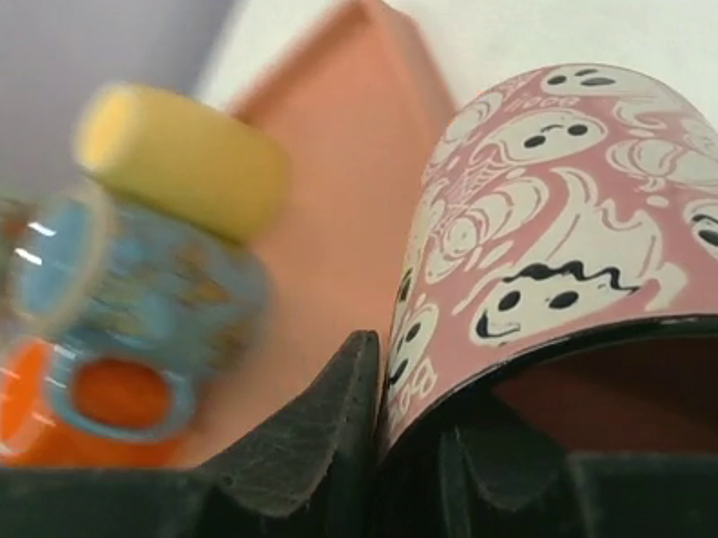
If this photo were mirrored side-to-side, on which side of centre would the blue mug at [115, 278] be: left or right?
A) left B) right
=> B
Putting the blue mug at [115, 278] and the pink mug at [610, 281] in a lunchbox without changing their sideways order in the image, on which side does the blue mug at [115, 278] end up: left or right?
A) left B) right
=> A
